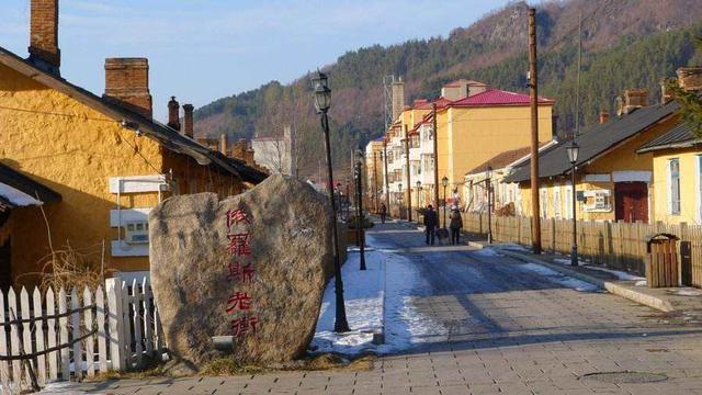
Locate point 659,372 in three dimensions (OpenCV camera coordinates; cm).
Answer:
(360, 204, 1096)

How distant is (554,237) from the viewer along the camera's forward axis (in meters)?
34.0

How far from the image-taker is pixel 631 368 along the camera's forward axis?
444 inches

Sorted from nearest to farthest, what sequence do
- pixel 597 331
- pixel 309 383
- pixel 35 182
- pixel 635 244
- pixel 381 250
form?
pixel 309 383, pixel 597 331, pixel 35 182, pixel 635 244, pixel 381 250

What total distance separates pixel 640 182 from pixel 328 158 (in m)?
26.8

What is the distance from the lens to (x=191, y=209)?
493 inches

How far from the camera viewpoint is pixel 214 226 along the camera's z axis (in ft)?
40.9

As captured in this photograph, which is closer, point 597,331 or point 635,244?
point 597,331

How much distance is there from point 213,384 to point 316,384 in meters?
1.28

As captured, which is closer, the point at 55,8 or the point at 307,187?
the point at 307,187

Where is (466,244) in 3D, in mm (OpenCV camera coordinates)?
(5287, 2130, 42969)

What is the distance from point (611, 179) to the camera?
1507 inches

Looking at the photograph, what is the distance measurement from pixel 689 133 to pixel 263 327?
1598 cm

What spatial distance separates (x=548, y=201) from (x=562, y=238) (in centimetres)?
1253

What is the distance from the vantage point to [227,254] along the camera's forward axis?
1240 centimetres

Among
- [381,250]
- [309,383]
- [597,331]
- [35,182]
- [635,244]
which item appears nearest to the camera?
[309,383]

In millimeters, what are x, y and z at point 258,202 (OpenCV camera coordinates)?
(-1252, 67, 12703)

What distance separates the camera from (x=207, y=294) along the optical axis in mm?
12320

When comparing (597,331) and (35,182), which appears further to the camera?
(35,182)

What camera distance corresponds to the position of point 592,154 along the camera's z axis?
36.9 metres

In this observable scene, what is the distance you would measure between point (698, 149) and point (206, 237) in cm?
1629

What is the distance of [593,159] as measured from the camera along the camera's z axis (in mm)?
36219

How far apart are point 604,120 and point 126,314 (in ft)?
154
